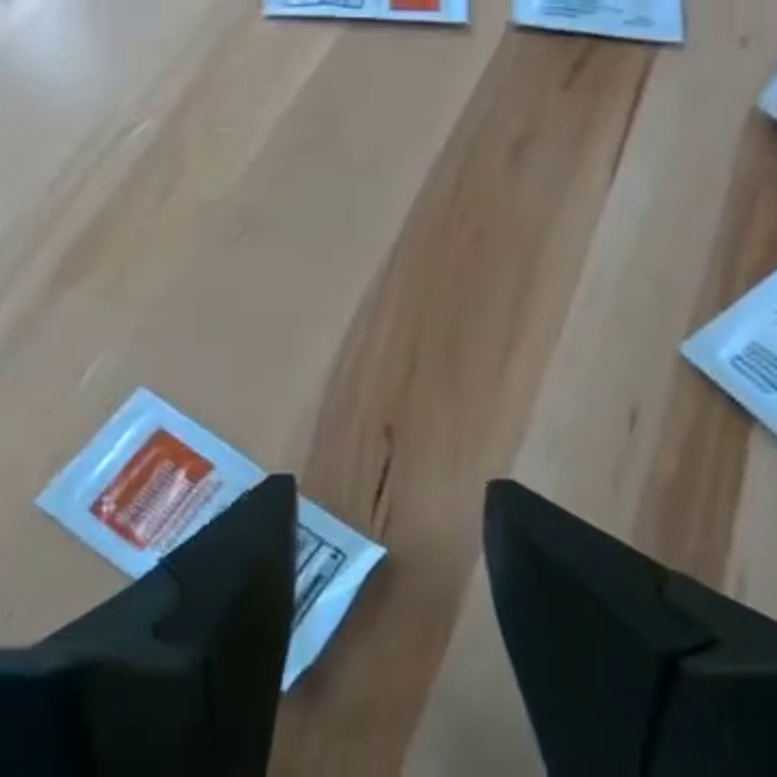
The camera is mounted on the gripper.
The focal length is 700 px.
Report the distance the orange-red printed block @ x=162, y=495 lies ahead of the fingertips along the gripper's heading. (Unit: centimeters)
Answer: Roughly 3.0 cm.
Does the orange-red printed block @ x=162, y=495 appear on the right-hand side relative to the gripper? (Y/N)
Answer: N.
